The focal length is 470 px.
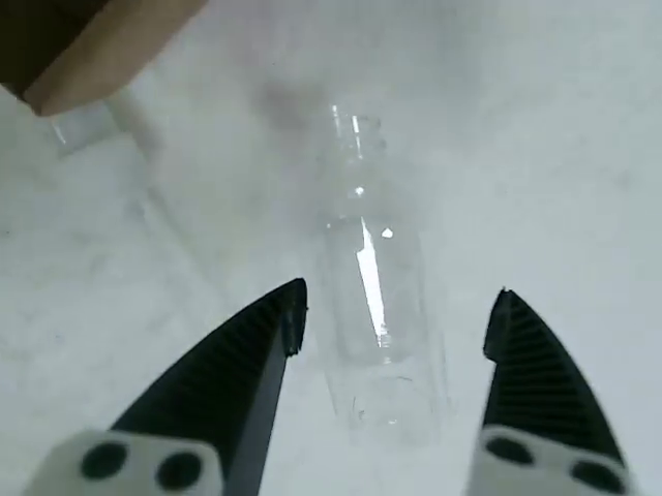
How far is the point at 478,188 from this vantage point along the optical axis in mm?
162

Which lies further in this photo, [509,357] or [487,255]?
[487,255]

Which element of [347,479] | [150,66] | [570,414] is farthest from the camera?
[347,479]

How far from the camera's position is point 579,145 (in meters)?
0.158

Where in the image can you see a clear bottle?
[378,269]

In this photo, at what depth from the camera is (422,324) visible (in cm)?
18.3

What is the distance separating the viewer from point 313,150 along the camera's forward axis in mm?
157

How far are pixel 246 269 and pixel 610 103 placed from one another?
0.136m

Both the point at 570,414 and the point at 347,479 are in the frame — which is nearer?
the point at 570,414

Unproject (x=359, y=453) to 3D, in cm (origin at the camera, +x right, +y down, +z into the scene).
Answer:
(0.8, 9.0, 20.6)

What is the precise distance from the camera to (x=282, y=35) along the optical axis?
0.144m

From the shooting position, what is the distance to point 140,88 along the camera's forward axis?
0.149m

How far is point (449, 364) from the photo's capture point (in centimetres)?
19.0

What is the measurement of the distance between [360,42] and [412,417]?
14.9 cm

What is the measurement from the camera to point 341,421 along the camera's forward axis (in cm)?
20.1

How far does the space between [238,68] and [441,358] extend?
0.431 feet

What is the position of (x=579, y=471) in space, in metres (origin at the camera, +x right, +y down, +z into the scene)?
(0.038, 0.036, 0.075)

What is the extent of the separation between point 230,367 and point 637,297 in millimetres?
159
